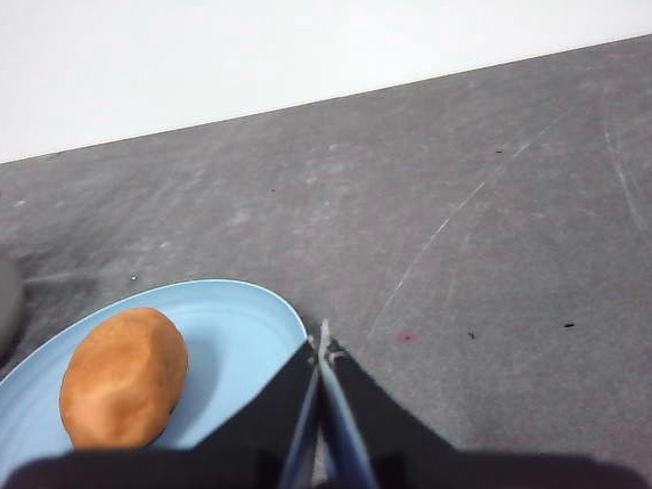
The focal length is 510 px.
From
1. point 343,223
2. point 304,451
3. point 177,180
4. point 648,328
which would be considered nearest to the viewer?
point 304,451

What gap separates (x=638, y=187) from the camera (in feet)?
1.252

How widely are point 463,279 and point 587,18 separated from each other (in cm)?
51.4

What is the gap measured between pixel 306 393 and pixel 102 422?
18.6 centimetres

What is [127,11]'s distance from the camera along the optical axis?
735 mm

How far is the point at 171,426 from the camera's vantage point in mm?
288

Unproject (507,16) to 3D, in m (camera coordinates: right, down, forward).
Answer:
(0.236, -0.297, 0.678)

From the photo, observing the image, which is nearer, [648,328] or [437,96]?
[648,328]

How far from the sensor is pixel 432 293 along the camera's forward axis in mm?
337

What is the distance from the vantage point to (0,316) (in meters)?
0.358

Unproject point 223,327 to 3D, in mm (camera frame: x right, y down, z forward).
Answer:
(-69, 57, 347)

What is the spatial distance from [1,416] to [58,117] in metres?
0.657

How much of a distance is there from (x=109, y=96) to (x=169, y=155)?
187 mm

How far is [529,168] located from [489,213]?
78 millimetres

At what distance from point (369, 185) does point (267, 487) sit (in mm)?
438

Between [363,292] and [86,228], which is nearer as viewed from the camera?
[363,292]

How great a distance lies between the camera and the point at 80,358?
10.44 inches

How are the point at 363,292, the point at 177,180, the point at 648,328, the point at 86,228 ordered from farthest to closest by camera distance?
the point at 177,180
the point at 86,228
the point at 363,292
the point at 648,328

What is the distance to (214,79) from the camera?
0.770m

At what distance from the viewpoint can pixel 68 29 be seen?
2.481 feet

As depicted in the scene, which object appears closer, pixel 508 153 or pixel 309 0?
pixel 508 153

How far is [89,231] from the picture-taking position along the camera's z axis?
0.547 metres

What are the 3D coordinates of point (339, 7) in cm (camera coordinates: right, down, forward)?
(1.8, -31.9, 69.8)
